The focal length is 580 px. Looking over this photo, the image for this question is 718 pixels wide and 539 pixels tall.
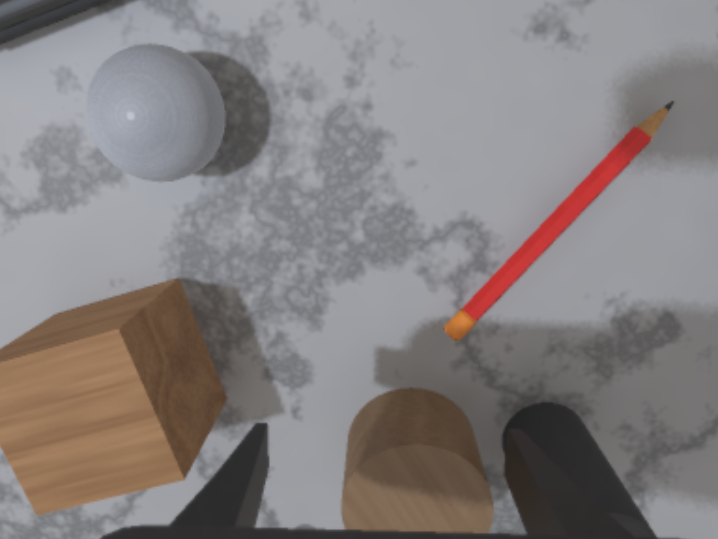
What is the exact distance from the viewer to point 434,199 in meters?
0.198

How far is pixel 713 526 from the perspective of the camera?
0.228 meters

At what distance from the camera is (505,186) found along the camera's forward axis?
196mm

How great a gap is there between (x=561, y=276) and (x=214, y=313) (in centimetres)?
12.5

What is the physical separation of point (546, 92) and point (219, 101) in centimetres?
10.3

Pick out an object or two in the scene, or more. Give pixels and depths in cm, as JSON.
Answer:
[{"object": "cylinder", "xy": [414, 466], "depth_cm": 18.2}, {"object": "ball", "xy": [156, 113], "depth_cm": 15.5}, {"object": "cube", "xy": [101, 397], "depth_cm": 16.6}, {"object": "pencil", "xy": [556, 223], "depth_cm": 19.1}]

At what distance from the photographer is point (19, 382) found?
16.5 centimetres

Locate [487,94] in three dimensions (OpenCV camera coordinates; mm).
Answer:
(41, -56, 188)

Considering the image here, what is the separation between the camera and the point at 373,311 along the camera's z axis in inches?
8.24

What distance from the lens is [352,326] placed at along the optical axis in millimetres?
211

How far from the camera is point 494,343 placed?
0.692ft

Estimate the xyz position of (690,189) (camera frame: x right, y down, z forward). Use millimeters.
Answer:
(109, -26, 194)

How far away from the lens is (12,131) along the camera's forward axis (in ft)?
0.644
